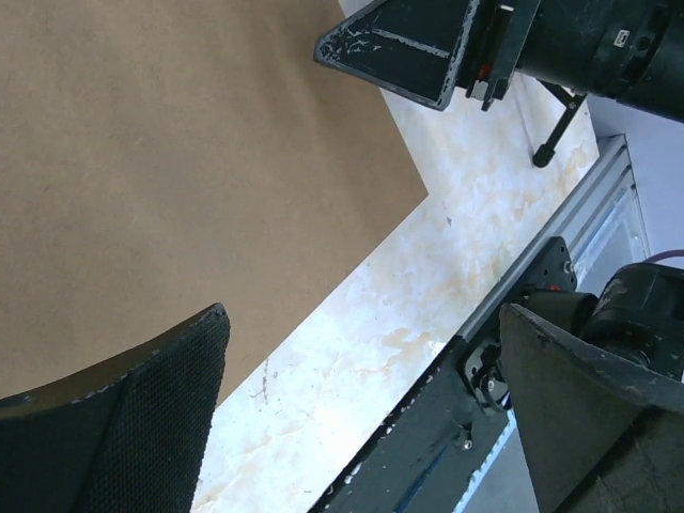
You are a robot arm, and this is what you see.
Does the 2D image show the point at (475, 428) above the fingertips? No.
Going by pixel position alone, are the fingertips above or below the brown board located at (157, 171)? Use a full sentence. In the picture, the fingertips are below the brown board located at (157, 171).
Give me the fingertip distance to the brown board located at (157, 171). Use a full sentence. The straight-line distance between the gripper tips and the brown board is 148 mm.
